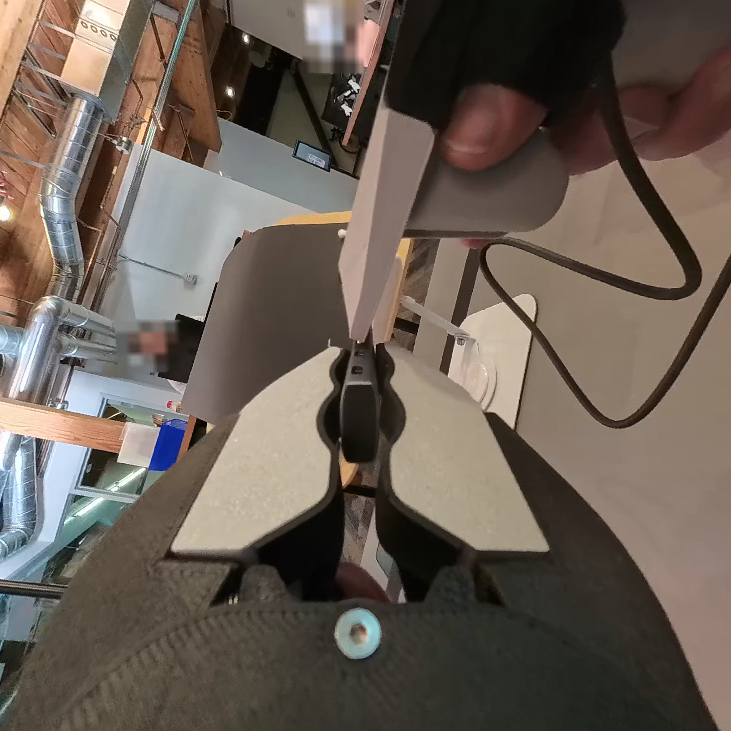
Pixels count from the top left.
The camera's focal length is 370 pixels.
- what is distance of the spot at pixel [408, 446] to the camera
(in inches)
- 3.3 inches from the camera.
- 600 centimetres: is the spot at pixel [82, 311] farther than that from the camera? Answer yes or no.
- No.
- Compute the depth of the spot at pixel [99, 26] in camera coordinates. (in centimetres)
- Somewhere near 280.5 centimetres.
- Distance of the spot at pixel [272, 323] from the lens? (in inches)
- About 18.8 inches.
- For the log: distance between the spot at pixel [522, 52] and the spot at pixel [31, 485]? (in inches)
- Straight line: 166.4 inches.
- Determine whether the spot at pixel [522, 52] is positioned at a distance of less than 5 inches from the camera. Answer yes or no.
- Yes.
